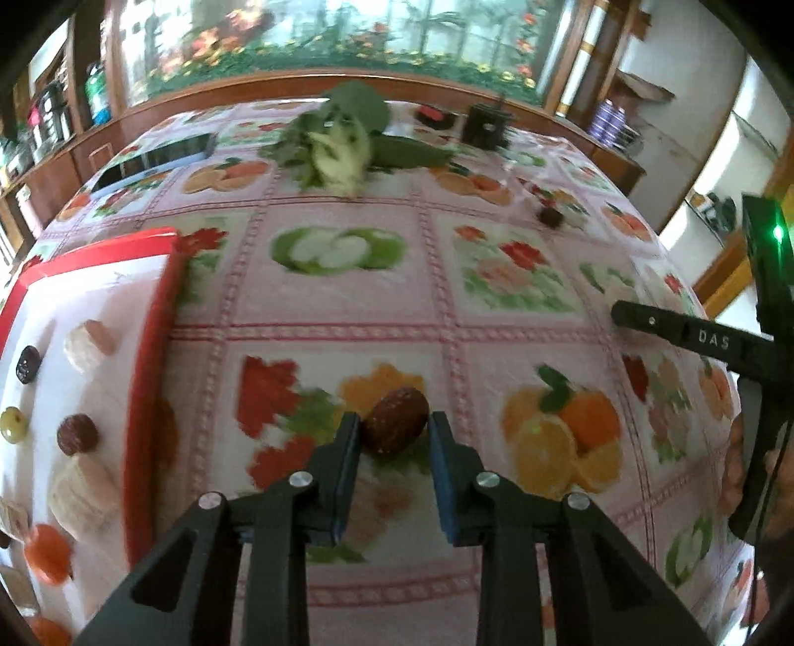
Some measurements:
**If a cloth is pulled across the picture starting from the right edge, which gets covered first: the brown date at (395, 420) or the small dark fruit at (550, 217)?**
The small dark fruit

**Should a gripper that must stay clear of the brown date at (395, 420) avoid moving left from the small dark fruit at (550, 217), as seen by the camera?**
Yes

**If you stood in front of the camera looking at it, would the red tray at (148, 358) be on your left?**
No

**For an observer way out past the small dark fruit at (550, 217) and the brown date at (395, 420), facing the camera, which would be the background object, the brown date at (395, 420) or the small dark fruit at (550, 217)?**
The brown date

